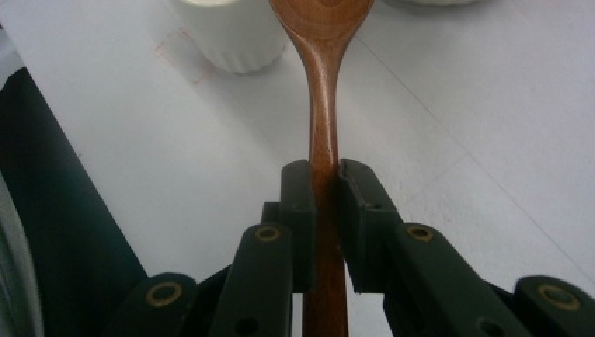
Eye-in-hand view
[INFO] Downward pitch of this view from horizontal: 77°
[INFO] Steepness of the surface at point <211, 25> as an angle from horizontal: 89°
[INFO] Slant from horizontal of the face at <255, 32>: 87°
